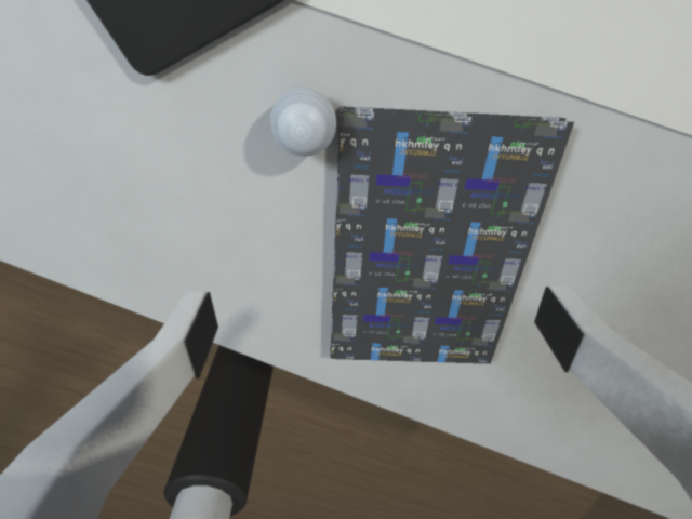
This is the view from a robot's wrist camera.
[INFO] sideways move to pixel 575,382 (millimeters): 206 to the right
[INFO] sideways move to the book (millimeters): 53 to the right
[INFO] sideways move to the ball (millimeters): 30 to the left
